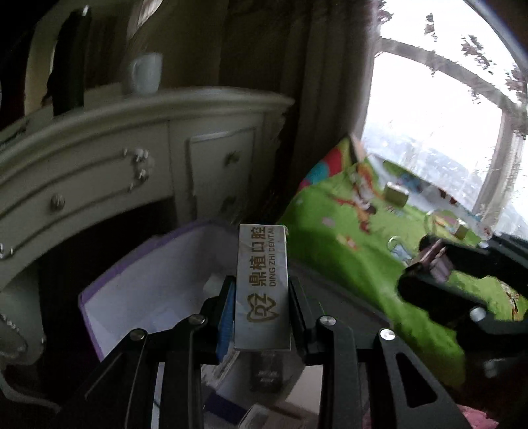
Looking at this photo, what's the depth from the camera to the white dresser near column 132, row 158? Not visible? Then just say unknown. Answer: 28.5 centimetres
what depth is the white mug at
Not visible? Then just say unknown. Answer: 25.2 centimetres
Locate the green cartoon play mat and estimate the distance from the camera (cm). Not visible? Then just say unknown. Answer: column 363, row 257, 26.5 centimetres
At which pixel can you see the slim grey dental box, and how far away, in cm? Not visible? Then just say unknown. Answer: column 262, row 287, 11.2 centimetres
